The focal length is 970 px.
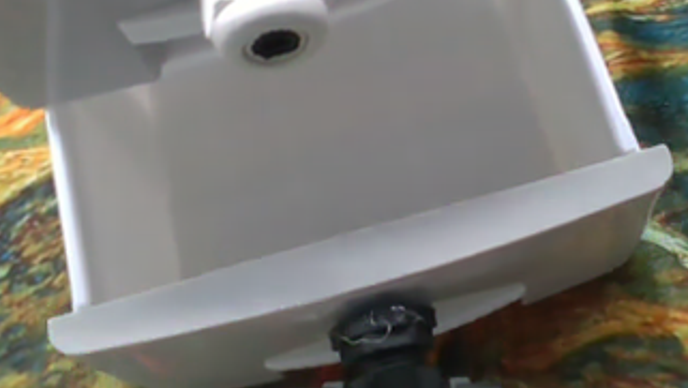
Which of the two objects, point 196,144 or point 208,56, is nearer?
point 208,56

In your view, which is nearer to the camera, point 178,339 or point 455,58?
point 178,339

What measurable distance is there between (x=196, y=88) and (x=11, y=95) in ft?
0.361

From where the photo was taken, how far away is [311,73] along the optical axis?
364mm

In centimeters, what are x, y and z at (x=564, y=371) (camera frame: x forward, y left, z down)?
(33.2, -7.2, 6.0)

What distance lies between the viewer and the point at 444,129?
0.354 metres

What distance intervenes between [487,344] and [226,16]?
0.589 ft

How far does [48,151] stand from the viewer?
14.98 inches

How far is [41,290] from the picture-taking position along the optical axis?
361 millimetres

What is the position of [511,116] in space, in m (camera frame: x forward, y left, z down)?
(0.353, -0.057, -0.028)

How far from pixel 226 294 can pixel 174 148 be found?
0.168 m

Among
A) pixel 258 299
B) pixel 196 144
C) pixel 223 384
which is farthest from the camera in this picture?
pixel 196 144

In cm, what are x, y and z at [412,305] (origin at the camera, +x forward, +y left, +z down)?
(20.7, -1.2, 2.4)

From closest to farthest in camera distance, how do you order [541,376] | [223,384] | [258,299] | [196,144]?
[258,299] < [223,384] < [541,376] < [196,144]

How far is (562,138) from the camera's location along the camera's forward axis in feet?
1.106

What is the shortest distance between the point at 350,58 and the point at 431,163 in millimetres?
52

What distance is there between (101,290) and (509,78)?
165 millimetres

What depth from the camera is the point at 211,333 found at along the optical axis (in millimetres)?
204

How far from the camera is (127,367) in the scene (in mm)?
219

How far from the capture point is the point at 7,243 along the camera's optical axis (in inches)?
14.48

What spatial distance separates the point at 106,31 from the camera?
0.241m
